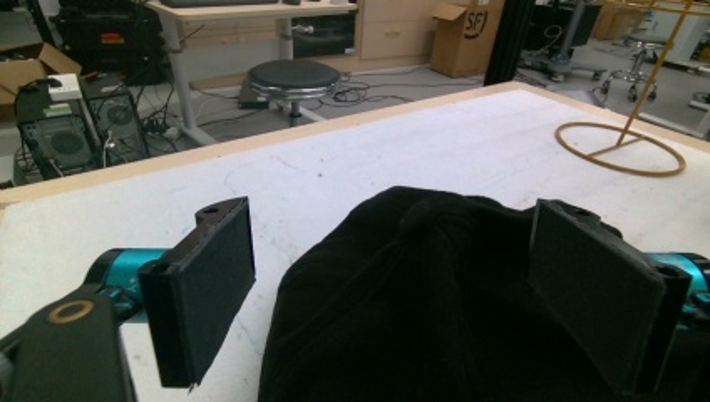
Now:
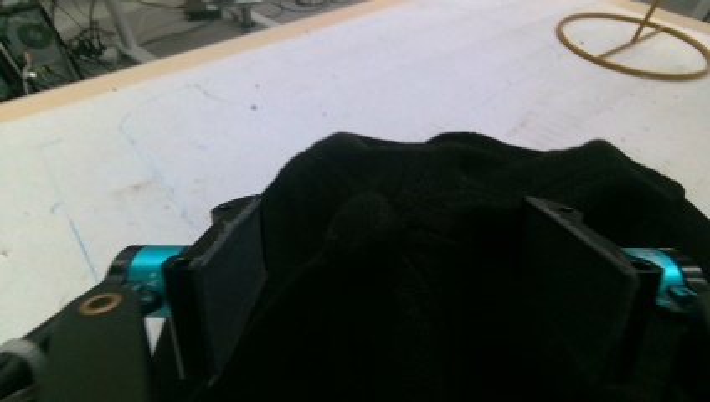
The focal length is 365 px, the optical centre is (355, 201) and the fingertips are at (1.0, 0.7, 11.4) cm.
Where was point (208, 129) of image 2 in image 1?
[287, 188]
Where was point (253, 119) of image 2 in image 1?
[320, 183]
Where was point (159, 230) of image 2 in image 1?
[257, 250]
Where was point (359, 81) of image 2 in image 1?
[398, 161]
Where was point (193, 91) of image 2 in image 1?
[275, 161]
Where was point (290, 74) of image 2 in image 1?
[346, 154]
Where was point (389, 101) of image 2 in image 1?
[421, 177]
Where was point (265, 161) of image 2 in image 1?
[330, 212]
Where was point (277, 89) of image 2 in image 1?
[337, 163]
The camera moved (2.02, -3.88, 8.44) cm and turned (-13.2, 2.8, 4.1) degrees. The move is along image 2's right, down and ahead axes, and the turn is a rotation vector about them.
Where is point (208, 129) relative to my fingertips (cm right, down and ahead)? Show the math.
Same point in image 1: (287, 188)
Lens distortion: small
Corrected for the turn = (287, 188) rotated by (13.2, -2.8, -4.1) degrees = (262, 107)
Disparity in x = 262 - 208 = 54 px
Pixels from centre = 262 - 355 = -93 px
Depth = (focal length × move right - pixels from centre × move ahead) / disparity = (365 × 2.02 - (-93) × 8.44) / 54 = (737.3 - (-784.92)) / 54 = 1522.22 / 54 = 28.2 cm
Right of the camera = (x - centre x) × depth / focal length = (208 - 355) × 28.2 / 365 = -11.4 cm
Down from the camera = (y - centre y) × depth / focal length = (129 - 201) × 28.2 / 365 = -5.6 cm
From the fingertips = (right, down, depth) - fingertips = (-11.4, -5.6, 28.2) - (1.0, 0.7, 11.4) = (-12.4, -6.3, 16.8) cm
Between the fingers? no
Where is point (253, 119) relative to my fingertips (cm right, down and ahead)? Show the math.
Same point in image 1: (320, 183)
Lens distortion: small
Corrected for the turn = (320, 183) rotated by (13.2, -2.8, -4.1) degrees = (296, 99)
Disparity in x = 296 - 253 = 43 px
Pixels from centre = 296 - 355 = -59 px
Depth = (focal length × move right - pixels from centre × move ahead) / disparity = (365 × 2.02 - (-59) × 8.44) / 43 = (737.3 - (-497.96)) / 43 = 1235.26 / 43 = 28.7 cm
Right of the camera = (x - centre x) × depth / focal length = (253 - 355) × 28.7 / 365 = -8.0 cm
Down from the camera = (y - centre y) × depth / focal length = (119 - 201) × 28.7 / 365 = -6.4 cm
From the fingertips = (right, down, depth) - fingertips = (-8.0, -6.4, 28.7) - (1.0, 0.7, 11.4) = (-9.0, -7.1, 17.3) cm
Between the fingers? no
